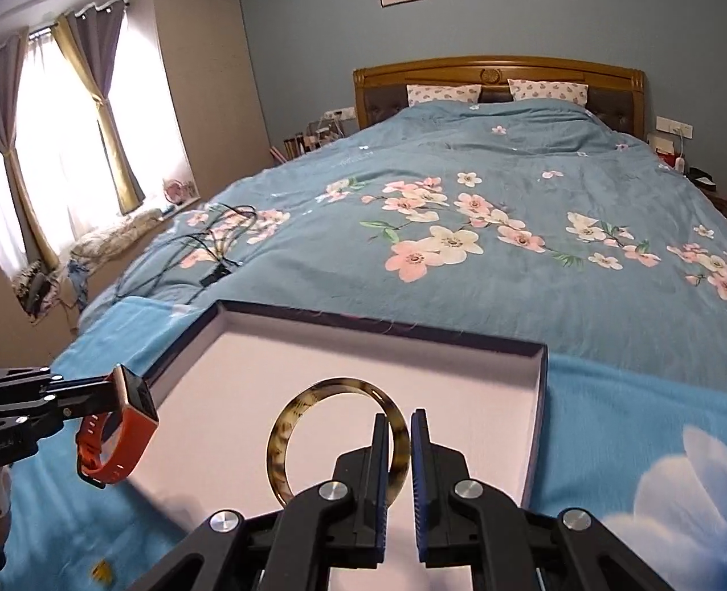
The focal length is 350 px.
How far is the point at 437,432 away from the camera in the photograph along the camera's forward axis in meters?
0.197

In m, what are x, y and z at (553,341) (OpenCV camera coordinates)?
(0.209, 0.047, 0.343)

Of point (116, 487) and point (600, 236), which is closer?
point (116, 487)

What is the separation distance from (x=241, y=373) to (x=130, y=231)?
7.029ft

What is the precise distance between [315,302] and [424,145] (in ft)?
2.725

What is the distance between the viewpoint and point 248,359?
29.0 cm

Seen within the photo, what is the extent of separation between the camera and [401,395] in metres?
0.227

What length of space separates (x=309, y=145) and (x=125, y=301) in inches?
84.27

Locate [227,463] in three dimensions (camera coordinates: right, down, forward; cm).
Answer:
(-9.6, 11.0, 20.5)

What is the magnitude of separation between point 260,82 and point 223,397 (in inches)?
116.15

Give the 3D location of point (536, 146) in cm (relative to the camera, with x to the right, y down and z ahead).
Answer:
(66.7, -61.6, 118.6)

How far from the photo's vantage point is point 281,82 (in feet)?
7.736

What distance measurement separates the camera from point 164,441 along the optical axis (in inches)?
9.05

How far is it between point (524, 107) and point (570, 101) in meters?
0.264

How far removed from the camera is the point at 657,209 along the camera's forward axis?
24.13 inches

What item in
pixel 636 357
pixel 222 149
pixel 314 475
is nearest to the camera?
pixel 314 475

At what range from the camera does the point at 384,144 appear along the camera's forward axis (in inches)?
54.49

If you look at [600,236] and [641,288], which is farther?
[600,236]

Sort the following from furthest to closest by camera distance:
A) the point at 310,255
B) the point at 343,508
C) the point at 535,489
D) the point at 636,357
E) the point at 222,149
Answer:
1. the point at 222,149
2. the point at 310,255
3. the point at 636,357
4. the point at 535,489
5. the point at 343,508

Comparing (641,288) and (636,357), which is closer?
(636,357)

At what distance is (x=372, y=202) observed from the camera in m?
0.642

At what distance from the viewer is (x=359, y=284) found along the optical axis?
472 mm

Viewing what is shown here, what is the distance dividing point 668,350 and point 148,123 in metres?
2.873
